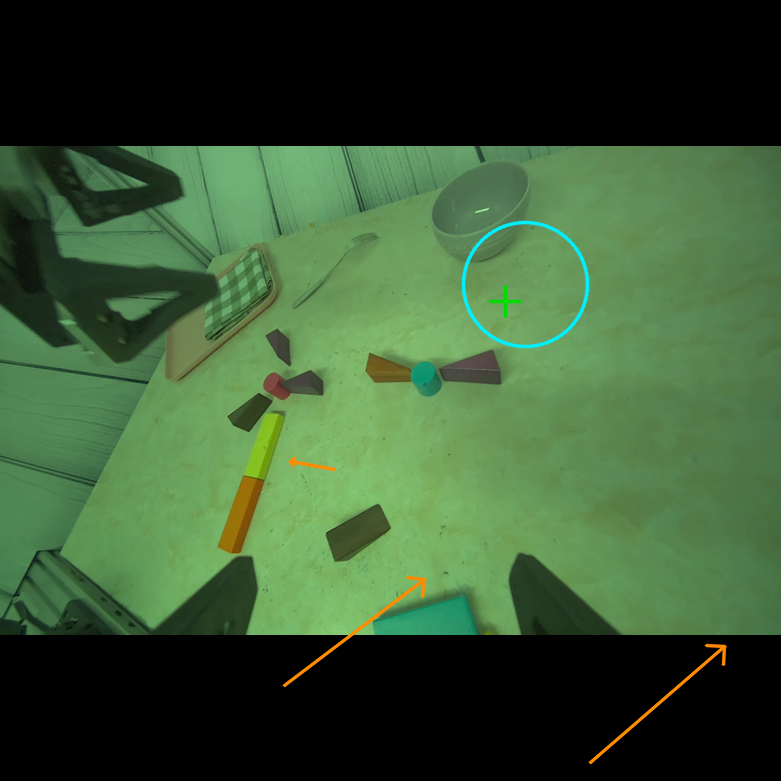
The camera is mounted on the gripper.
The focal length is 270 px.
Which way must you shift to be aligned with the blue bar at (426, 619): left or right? right
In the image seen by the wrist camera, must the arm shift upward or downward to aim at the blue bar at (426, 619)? down
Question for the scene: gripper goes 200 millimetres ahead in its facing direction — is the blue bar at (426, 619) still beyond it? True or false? False.
